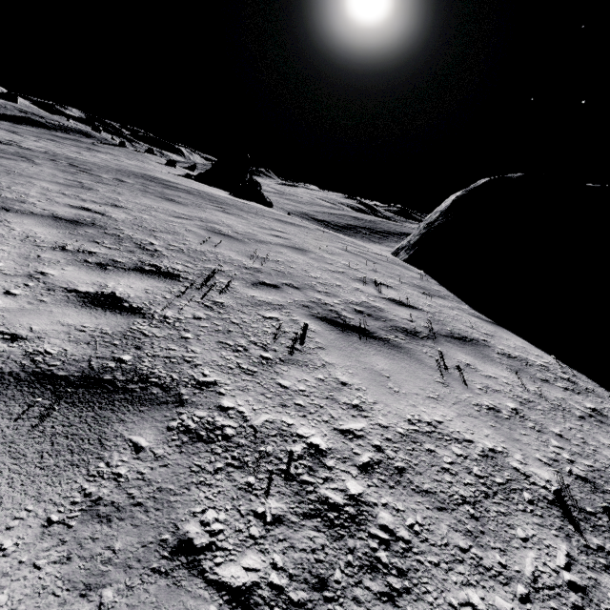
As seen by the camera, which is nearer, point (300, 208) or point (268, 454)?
point (268, 454)

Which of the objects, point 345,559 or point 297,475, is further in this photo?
point 297,475

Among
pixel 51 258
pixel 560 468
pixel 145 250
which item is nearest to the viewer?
pixel 560 468

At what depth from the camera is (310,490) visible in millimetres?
1378

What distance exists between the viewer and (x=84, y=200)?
6195 mm

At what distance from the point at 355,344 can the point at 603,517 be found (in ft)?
6.50

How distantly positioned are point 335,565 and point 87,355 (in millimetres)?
1715

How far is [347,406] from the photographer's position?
2.06m

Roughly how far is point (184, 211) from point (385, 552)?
8.53 metres

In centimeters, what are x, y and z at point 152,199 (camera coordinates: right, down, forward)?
(-433, -300, 868)

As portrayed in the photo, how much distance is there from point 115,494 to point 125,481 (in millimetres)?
55

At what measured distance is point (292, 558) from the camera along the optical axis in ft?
3.60

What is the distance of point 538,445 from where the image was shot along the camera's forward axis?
2.26 meters

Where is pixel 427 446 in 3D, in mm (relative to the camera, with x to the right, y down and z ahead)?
(758, 876, 1888)

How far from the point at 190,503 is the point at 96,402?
739 millimetres

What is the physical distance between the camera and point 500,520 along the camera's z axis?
1521mm

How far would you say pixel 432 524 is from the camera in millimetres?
1390

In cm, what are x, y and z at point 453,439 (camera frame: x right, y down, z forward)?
(98, 89, 202)

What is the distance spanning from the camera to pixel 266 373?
2174mm

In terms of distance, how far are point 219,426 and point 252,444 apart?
0.20 metres

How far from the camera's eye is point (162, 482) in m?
1.23

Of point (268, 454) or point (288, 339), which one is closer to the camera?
point (268, 454)

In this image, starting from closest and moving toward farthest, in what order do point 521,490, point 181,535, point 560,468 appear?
point 181,535, point 521,490, point 560,468
